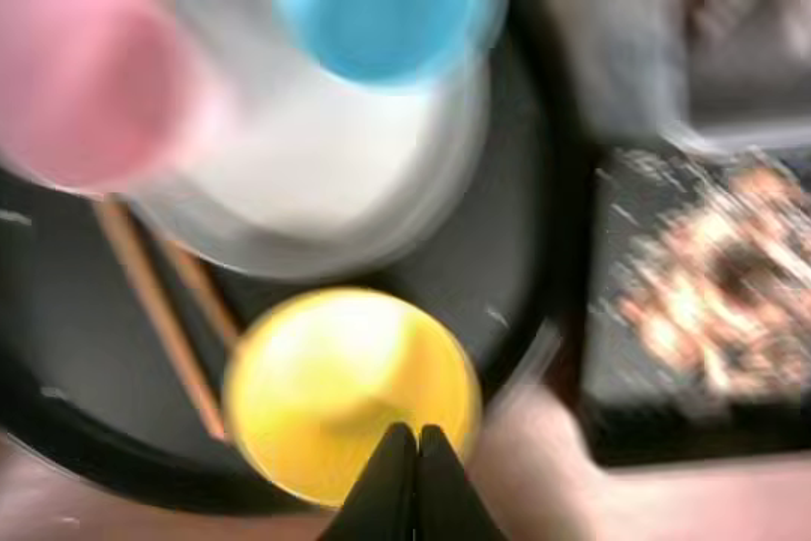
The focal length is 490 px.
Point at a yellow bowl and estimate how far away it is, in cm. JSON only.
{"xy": [347, 367], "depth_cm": 26.3}
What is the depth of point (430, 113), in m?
0.255
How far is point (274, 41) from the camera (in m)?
0.246
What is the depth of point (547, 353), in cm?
29.1
